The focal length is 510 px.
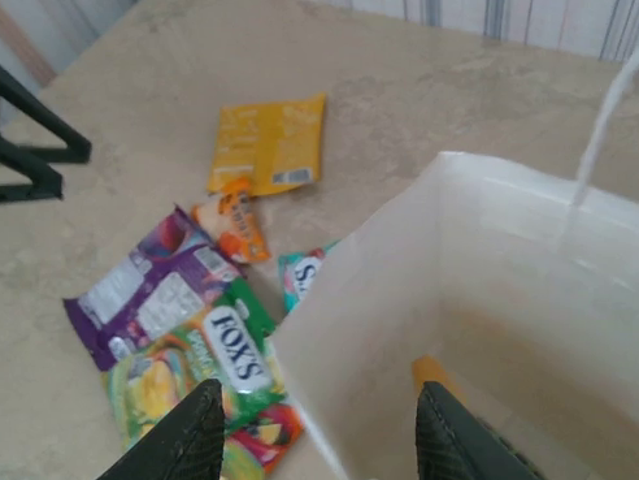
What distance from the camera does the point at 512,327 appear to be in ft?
1.050

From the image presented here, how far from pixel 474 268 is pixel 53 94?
2.419ft

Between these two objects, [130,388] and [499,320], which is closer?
[499,320]

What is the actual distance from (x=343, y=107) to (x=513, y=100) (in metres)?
0.197

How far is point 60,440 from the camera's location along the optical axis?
0.478 m

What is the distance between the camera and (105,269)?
0.574 m

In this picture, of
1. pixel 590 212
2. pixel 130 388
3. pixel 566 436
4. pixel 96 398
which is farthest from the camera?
pixel 96 398

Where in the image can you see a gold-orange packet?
(427, 375)

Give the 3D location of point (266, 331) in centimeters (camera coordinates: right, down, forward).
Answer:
(-4.6, 7.9, 44.9)

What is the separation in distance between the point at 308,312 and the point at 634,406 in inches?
8.16

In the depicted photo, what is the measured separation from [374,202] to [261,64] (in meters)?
0.297

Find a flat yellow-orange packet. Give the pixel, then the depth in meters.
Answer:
[269,143], 0.597 meters

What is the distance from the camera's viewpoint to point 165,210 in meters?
0.602

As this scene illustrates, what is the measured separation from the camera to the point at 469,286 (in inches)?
12.29

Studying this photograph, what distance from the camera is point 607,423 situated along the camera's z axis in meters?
0.321

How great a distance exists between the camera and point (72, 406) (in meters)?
0.494

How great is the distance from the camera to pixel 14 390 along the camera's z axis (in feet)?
1.697

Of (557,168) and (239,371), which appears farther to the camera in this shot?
(557,168)

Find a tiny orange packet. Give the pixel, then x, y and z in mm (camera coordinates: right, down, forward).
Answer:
(238, 224), at (-86, -17, 543)

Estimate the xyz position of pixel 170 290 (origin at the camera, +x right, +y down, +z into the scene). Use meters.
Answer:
(-0.145, 0.049, 0.499)
